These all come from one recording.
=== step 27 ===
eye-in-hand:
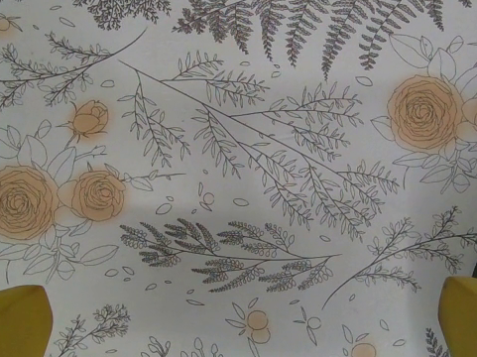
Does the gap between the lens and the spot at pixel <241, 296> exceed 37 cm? no
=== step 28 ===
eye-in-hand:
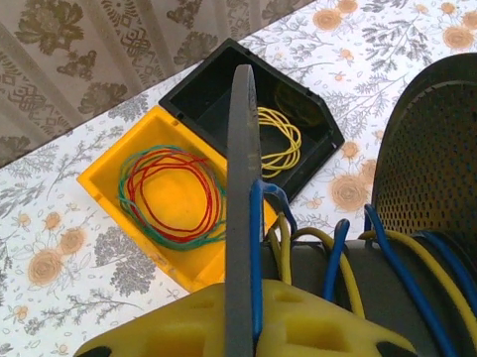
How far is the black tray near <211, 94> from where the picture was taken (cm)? 49.4 cm
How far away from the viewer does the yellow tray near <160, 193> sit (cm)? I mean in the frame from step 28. 47.1 cm
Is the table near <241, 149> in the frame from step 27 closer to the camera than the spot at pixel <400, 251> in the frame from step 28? no
